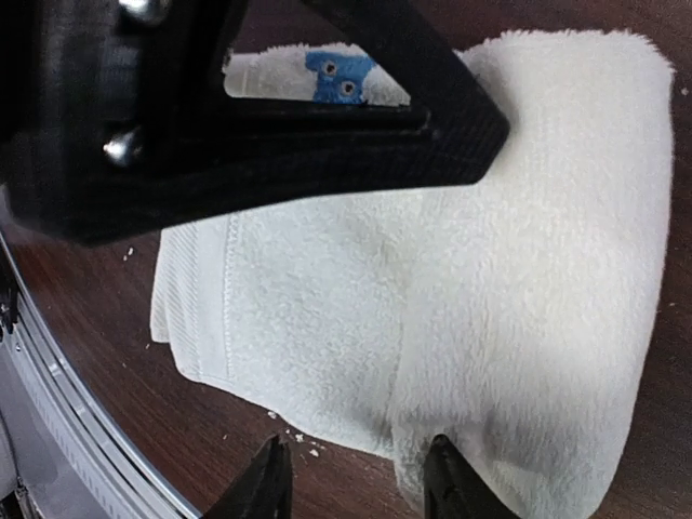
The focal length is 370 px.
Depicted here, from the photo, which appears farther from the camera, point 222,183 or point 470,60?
point 470,60

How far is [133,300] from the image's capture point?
0.174 m

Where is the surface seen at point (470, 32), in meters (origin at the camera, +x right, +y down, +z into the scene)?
(0.039, -0.073, 0.100)

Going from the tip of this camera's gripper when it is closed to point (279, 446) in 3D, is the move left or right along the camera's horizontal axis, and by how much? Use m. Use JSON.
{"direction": "left", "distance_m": 0.021}

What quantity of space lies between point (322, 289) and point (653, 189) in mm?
100

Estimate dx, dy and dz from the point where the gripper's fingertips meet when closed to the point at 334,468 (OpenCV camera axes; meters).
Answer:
(-0.008, 0.028, 0.035)

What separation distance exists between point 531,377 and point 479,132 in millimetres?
66

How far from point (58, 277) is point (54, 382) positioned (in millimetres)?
108

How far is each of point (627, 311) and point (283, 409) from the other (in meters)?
0.114

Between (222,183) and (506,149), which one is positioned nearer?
(222,183)

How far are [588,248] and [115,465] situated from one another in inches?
12.28

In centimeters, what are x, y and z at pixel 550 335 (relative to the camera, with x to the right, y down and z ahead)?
(5.2, 2.0, 8.4)

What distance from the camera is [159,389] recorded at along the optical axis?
169 millimetres

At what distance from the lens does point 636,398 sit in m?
0.083

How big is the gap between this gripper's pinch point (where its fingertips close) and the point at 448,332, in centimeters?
4.2

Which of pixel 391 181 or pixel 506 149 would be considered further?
pixel 506 149

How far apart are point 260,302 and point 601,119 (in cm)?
11.7

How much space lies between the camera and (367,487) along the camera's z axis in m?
0.122

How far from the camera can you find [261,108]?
59mm

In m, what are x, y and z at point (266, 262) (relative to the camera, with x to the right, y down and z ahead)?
(-0.028, 0.002, 0.118)

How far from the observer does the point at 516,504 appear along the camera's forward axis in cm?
8.7

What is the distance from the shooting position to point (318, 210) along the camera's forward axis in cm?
10.8

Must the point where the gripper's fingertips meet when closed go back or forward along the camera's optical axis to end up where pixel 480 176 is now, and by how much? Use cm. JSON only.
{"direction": "back", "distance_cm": 2.6}

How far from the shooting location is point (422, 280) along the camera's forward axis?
0.099 meters

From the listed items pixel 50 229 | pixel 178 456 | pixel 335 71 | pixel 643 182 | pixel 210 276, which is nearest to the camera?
pixel 50 229

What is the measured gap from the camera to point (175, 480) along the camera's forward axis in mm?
173

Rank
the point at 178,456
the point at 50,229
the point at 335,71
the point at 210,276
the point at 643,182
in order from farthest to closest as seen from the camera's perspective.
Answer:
the point at 178,456
the point at 210,276
the point at 335,71
the point at 643,182
the point at 50,229
